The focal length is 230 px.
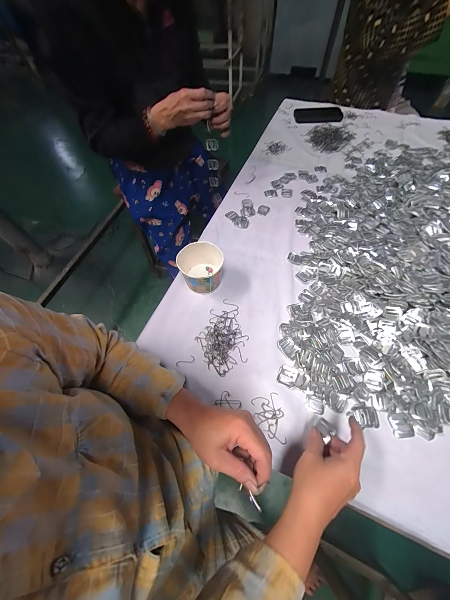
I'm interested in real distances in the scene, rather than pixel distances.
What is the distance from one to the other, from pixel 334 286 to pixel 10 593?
1.792 feet

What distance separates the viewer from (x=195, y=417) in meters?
0.290

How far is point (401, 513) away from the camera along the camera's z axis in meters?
0.317

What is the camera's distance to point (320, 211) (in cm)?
60.0

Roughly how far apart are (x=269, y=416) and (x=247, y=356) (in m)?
0.106

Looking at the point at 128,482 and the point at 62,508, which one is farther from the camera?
the point at 128,482

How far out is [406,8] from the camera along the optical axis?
28.08 inches

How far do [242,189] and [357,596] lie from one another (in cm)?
125.9

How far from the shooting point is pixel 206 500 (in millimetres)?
418

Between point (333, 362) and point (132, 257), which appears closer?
point (333, 362)

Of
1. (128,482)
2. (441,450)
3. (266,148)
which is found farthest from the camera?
(266,148)

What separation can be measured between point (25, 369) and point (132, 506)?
0.172 meters

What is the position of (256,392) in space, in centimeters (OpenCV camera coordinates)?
(5.4, 16.2, 39.8)

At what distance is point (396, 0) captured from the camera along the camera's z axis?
688mm

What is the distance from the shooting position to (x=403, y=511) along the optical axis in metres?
0.318

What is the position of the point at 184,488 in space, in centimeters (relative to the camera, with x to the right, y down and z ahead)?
(-6.9, 32.6, 39.5)

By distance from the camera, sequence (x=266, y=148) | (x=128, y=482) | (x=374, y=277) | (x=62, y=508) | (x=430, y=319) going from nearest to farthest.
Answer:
(x=62, y=508)
(x=128, y=482)
(x=430, y=319)
(x=374, y=277)
(x=266, y=148)

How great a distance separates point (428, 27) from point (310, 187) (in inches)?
25.42

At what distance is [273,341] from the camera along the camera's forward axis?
44.1cm

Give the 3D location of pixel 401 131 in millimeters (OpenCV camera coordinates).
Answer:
(608, -582, 789)

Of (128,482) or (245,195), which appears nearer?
(128,482)

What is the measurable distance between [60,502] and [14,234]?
1.638 m

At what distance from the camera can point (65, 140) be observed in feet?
6.944
